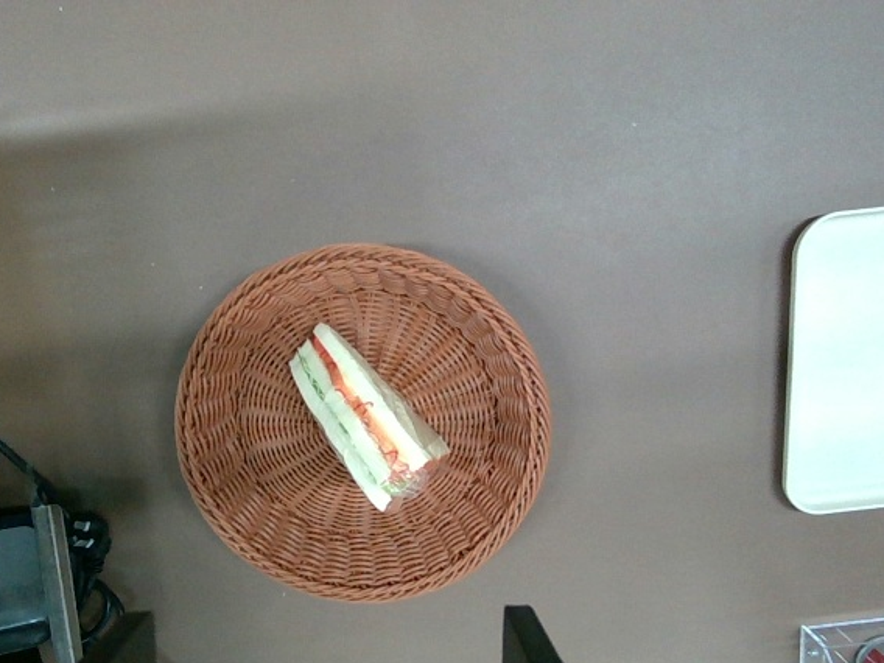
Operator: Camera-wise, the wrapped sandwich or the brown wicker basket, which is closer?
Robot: The wrapped sandwich
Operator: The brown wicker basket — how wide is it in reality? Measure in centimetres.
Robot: 29.0cm
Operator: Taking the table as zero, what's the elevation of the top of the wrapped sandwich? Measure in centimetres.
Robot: 12.9cm
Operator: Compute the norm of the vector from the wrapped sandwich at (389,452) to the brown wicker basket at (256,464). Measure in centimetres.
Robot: 16.4cm
